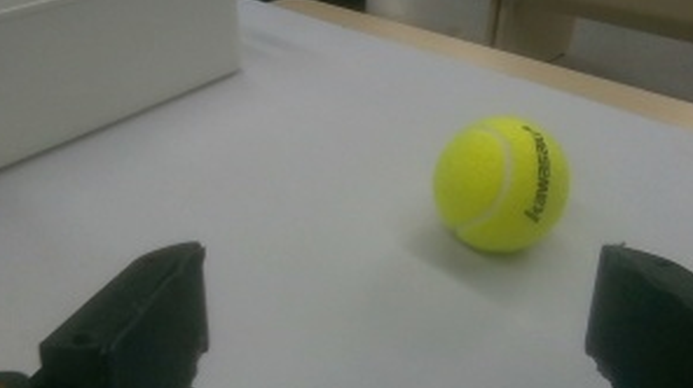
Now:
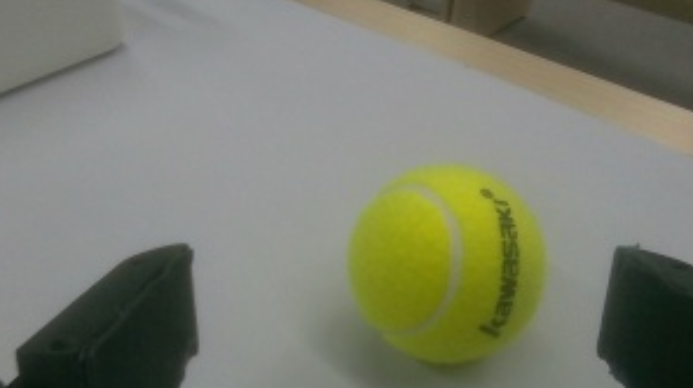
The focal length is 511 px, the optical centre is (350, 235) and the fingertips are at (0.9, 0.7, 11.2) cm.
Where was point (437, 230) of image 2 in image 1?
[494, 148]
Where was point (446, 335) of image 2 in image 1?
[502, 218]
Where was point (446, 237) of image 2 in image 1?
[500, 152]
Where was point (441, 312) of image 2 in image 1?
[499, 199]
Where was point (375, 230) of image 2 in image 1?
[453, 155]
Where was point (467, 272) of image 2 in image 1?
[515, 173]
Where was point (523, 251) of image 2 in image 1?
[552, 162]
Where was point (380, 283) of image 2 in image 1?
[458, 186]
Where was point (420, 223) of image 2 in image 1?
[483, 145]
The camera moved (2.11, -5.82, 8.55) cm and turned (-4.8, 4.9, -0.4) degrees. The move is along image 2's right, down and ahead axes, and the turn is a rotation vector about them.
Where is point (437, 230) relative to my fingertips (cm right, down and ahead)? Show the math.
Match in image 1: (494, 148)
Lens distortion: small
With the camera's turn undone = (494, 148) rotated by (4.8, -4.9, 0.4) degrees = (451, 106)
Parallax in y = 106 - 230 = -124 px
Pixels from centre = 106 - 235 = -129 px
Depth = (focal length · move down - pixels from centre · move ahead) / parallax = (511 · (-5.82) - (-129) · 8.55) / (-124) = (-2974.02 - (-1102.95)) / (-124) = -1871.07 / (-124) = 15.1 cm
Right of the camera = (x - centre x) · depth / focal length = (437 - 350) · 15.1 / 511 = 2.6 cm
Down from the camera = (y - centre y) · depth / focal length = (230 - 235) · 15.1 / 511 = -0.1 cm
From the fingertips = (right, down, depth) - fingertips = (2.6, -0.1, 15.1) - (0.9, 0.7, 11.2) = (1.7, -0.8, 3.9) cm
Between the fingers? no
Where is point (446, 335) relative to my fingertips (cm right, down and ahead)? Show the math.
Match in image 1: (502, 218)
Lens distortion: small
With the camera's turn undone = (502, 218) rotated by (4.8, -4.9, 0.4) degrees = (457, 177)
Parallax in y = 177 - 335 = -158 px
Pixels from centre = 177 - 235 = -58 px
Depth = (focal length · move down - pixels from centre · move ahead) / parallax = (511 · (-5.82) - (-58) · 8.55) / (-158) = (-2974.02 - (-495.9)) / (-158) = -2478.12 / (-158) = 15.7 cm
Right of the camera = (x - centre x) · depth / focal length = (446 - 350) · 15.7 / 511 = 2.9 cm
Down from the camera = (y - centre y) · depth / focal length = (335 - 235) · 15.7 / 511 = 3.1 cm
From the fingertips = (right, down, depth) - fingertips = (2.9, 3.1, 15.7) - (0.9, 0.7, 11.2) = (2.0, 2.4, 4.5) cm
Between the fingers? no
